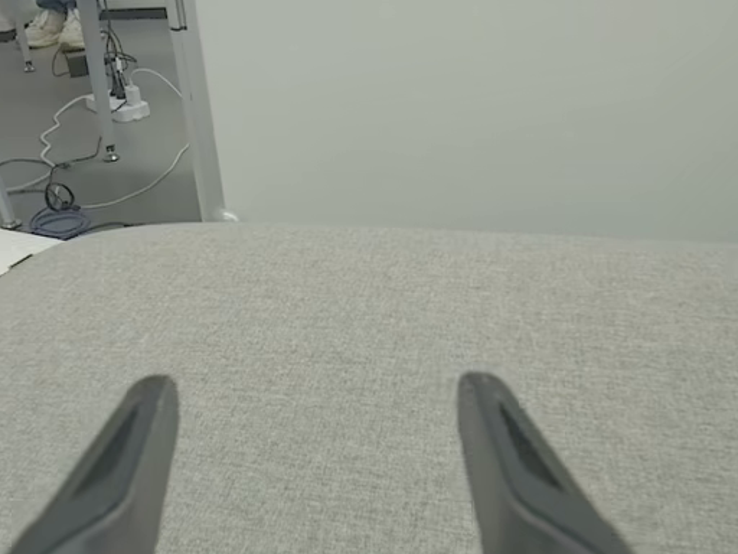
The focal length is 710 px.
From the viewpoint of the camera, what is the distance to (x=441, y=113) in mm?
637

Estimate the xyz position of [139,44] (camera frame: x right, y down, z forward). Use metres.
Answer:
(-0.856, -0.864, 2.607)

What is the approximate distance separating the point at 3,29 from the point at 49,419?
9.585 feet

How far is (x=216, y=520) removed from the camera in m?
0.226

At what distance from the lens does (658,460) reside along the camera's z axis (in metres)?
0.244

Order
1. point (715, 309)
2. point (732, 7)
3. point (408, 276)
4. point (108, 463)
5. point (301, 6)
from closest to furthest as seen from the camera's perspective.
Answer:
point (108, 463), point (715, 309), point (408, 276), point (732, 7), point (301, 6)

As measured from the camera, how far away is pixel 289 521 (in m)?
0.224

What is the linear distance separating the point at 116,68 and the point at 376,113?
5.335ft

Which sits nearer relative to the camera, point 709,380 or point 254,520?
point 254,520

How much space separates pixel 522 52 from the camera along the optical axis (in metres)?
0.598

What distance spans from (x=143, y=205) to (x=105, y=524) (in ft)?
4.560

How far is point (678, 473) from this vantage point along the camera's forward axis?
0.784ft

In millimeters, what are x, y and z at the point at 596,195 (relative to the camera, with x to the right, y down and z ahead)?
(194, -69, 644)

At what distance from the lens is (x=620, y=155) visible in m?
0.623

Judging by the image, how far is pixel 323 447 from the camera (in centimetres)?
25.3

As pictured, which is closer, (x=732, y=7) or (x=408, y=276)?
(x=408, y=276)

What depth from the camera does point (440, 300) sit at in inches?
13.35

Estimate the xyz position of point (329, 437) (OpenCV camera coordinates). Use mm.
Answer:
(-15, 60, 257)

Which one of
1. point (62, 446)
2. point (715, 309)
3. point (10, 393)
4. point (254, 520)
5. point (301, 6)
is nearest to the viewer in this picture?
point (254, 520)

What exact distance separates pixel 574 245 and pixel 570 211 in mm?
262

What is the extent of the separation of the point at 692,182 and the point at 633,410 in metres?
0.413

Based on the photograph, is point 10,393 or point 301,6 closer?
point 10,393

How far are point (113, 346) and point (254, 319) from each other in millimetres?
69
